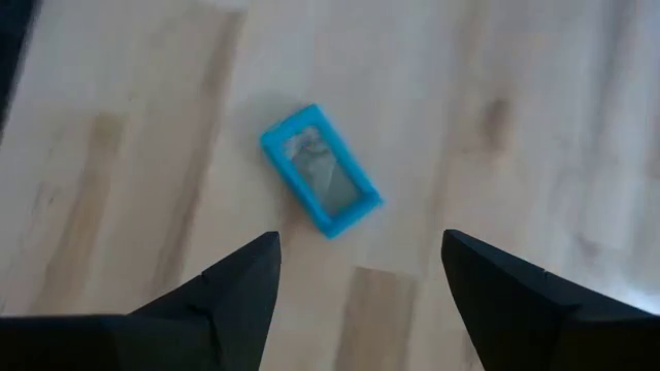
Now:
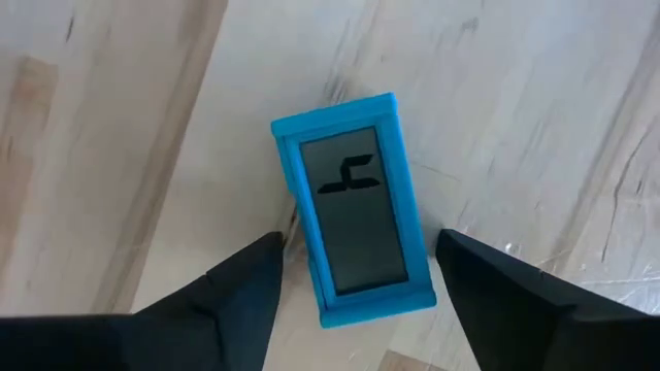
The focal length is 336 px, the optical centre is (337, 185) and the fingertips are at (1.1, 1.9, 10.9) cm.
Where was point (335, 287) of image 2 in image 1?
[326, 214]
